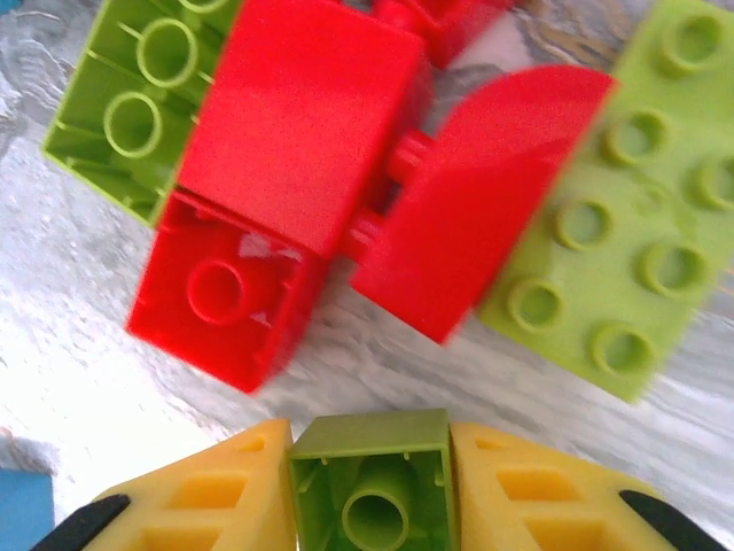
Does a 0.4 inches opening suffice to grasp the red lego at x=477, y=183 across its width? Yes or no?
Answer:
no
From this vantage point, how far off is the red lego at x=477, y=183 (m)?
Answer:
0.069 metres.
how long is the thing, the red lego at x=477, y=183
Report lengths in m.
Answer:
About 0.043 metres.
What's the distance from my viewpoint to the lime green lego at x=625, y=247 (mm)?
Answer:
About 77 millimetres from the camera.
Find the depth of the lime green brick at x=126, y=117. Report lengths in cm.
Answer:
The lime green brick at x=126, y=117 sits about 9.3 centimetres away.
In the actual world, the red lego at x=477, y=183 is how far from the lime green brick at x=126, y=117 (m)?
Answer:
roughly 0.074 metres
